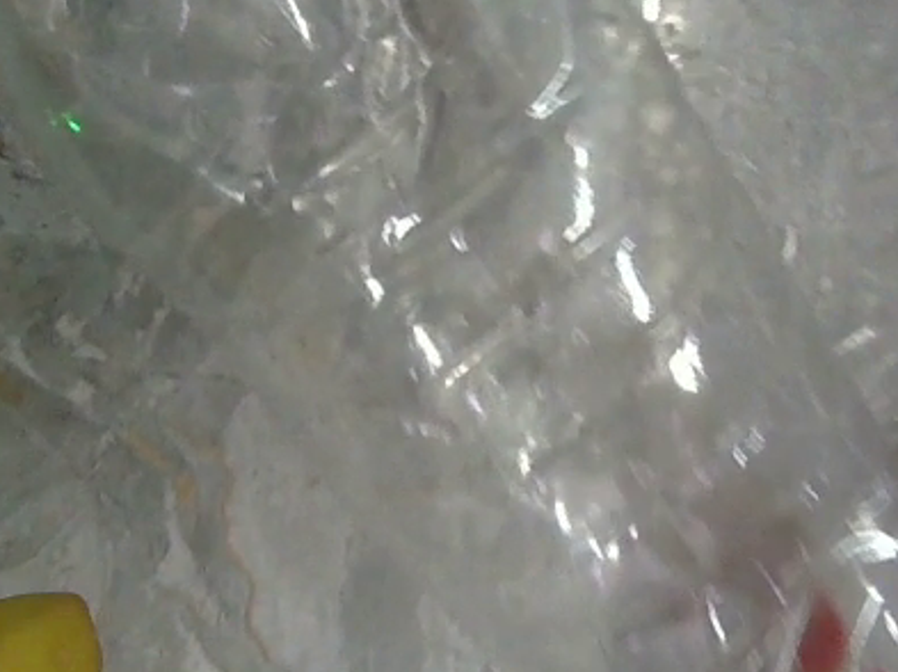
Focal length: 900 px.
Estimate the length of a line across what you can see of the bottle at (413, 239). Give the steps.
Actual span: about 7.4 cm
Edges: (226, 352), (675, 83)
Span in the image = sqrt((675 - 226)^2 + (352 - 83)^2) = 523 px
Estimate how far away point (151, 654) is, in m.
0.133
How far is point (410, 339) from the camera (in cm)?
13.0
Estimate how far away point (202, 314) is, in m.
0.118
